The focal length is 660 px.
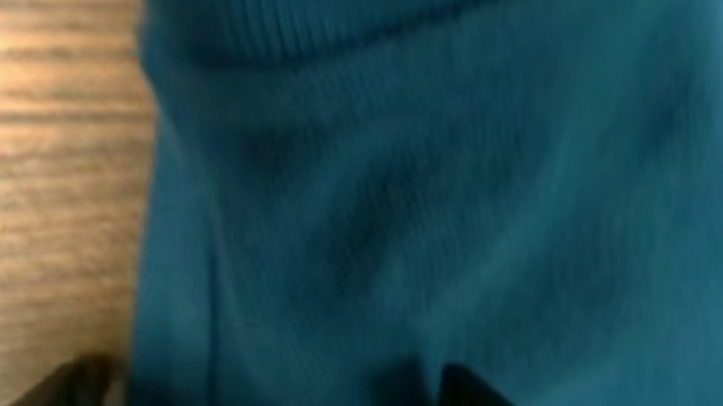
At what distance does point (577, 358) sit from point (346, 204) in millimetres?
54

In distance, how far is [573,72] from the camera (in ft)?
0.356

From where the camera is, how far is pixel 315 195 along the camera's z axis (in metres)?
0.096

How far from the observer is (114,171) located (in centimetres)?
8.9

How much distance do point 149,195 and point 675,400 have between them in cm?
10.8

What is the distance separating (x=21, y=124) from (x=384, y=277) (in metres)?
0.057

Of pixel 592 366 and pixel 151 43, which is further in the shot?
pixel 592 366

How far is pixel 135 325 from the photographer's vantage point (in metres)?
0.095

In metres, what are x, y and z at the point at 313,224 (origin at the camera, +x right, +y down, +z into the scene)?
(-0.007, 0.003, 0.097)

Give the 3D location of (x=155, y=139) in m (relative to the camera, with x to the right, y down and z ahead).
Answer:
(-0.029, -0.009, 0.090)

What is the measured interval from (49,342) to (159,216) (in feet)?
0.080

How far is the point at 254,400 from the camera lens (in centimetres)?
10.2

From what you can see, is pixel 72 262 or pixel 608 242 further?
pixel 608 242

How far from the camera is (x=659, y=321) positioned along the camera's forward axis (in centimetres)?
12.9

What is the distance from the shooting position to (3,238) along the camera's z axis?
85 millimetres

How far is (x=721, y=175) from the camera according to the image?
126mm

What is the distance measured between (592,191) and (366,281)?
43mm

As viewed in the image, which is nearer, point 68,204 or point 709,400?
point 68,204

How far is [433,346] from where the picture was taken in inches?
4.35

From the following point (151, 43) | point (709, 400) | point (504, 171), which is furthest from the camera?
point (709, 400)

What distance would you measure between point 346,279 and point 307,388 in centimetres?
1.8

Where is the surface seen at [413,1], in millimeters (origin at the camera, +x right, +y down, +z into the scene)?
(7, -29, 96)

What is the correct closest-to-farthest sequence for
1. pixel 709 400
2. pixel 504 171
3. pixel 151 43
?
pixel 151 43 < pixel 504 171 < pixel 709 400
